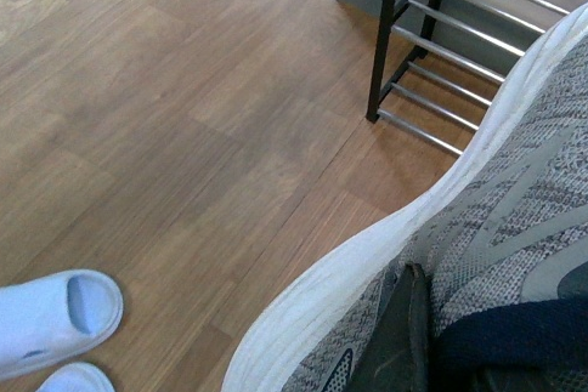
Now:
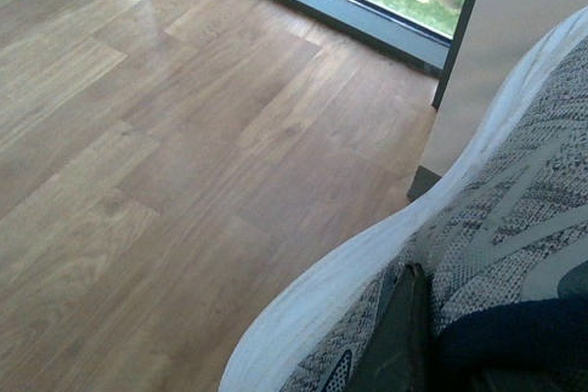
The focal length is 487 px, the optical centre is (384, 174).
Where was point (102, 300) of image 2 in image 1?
hidden
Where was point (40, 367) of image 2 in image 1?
hidden
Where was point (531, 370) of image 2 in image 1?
on the gripper
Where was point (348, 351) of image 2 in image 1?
on the gripper
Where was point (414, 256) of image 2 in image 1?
on the gripper
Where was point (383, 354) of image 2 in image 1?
on the gripper
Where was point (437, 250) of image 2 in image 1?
on the gripper
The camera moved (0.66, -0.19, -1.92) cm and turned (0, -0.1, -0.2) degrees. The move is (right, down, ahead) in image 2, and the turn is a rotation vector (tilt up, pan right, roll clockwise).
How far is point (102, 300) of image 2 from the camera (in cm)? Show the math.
In image 1: hidden, so can't triangulate
Estimated depth ~ 81.4 cm
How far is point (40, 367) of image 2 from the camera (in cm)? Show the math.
In image 1: hidden, so can't triangulate
Estimated depth ~ 74.2 cm
